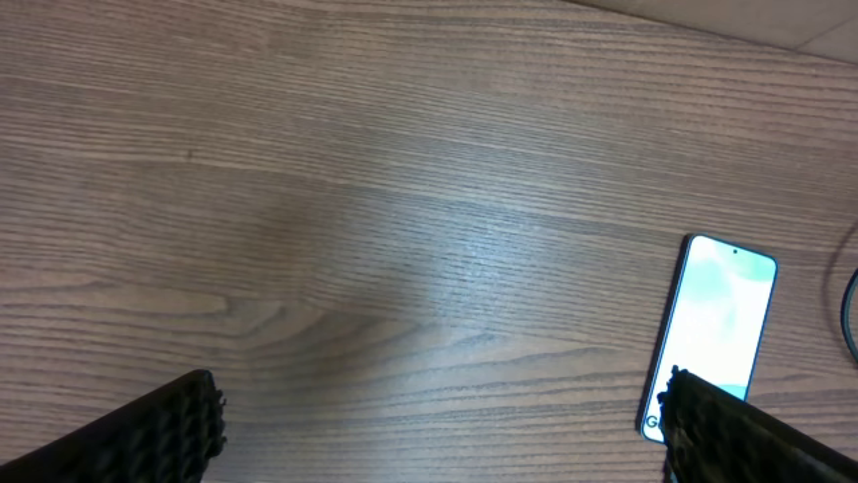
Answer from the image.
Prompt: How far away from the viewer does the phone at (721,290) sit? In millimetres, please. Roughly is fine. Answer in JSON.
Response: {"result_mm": 326}

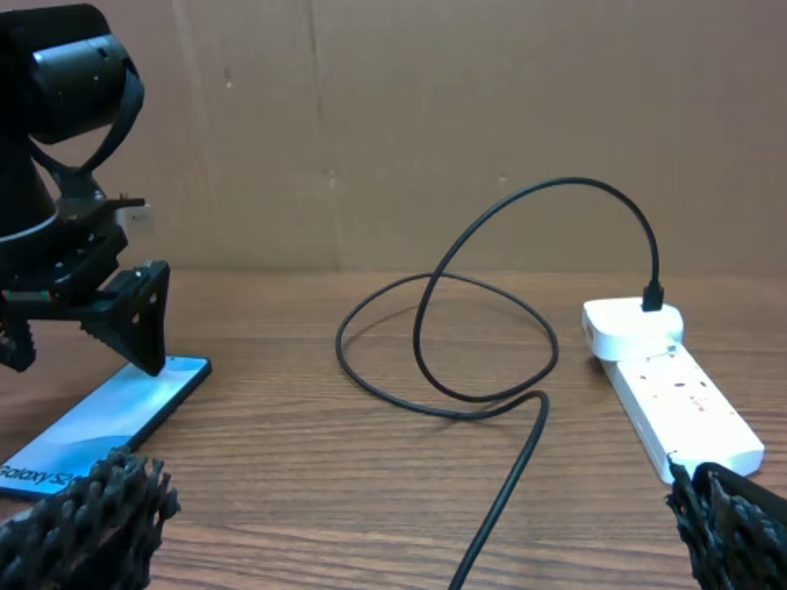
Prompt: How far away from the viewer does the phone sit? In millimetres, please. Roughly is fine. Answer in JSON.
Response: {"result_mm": 400}

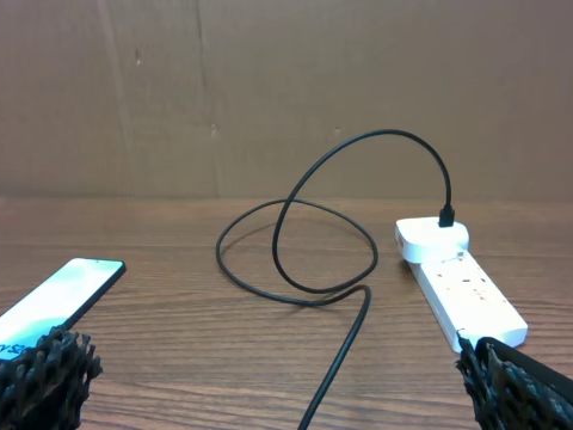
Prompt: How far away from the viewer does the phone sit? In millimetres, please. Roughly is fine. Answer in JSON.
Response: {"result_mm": 390}

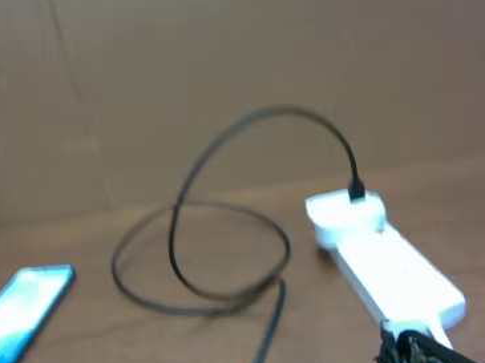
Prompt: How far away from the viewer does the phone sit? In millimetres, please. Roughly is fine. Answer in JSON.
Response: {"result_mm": 420}

